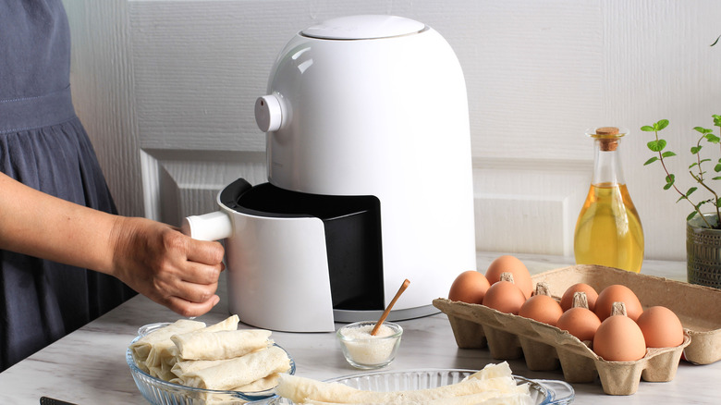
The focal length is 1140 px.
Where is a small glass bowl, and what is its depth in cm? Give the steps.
Position in the image: (369, 344)
Edges: (338, 342), (399, 345)
Size in the image = √((399 - 338)² + (345 - 342)²) = 61 px
True size ≈ 5.6 cm
Distance = focal length × true size / size in the image = 1140 × 5.6 / 61 = 104.7 cm
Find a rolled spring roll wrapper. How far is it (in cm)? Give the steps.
Position in the image: (239, 370)
Edges: (183, 384), (288, 358)
Size in the image = √((288 - 183)² + (384 - 358)²) = 108 px
True size ≈ 9.1 cm
Distance = focal length × true size / size in the image = 1140 × 9.1 / 108 = 96.1 cm
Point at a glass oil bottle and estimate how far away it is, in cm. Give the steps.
Position in the image: (608, 210)
Edges: (604, 127), (610, 265)
Size in the image = √((610 - 604)² + (265 - 127)²) = 138 px
True size ≈ 14.6 cm
Distance = focal length × true size / size in the image = 1140 × 14.6 / 138 = 120.6 cm
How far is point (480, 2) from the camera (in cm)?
134.6
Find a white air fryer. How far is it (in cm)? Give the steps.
Position in the image: (353, 179)
Edges: (298, 329), (411, 21)
Size in the image = √((411 - 298)² + (329 - 21)²) = 328 px
True size ≈ 32.7 cm
Distance = focal length × true size / size in the image = 1140 × 32.7 / 328 = 113.7 cm
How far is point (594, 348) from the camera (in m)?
0.964
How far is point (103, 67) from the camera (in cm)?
153.8
